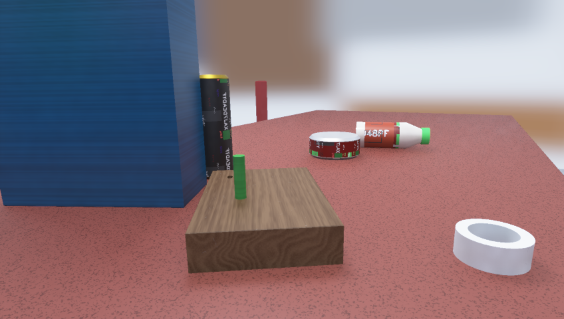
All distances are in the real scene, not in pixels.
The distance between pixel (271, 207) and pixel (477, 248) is 145mm.
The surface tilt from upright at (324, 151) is 0 degrees.
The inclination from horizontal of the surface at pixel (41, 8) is 90 degrees.
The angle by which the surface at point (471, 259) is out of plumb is 0 degrees.
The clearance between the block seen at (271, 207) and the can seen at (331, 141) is 161mm.
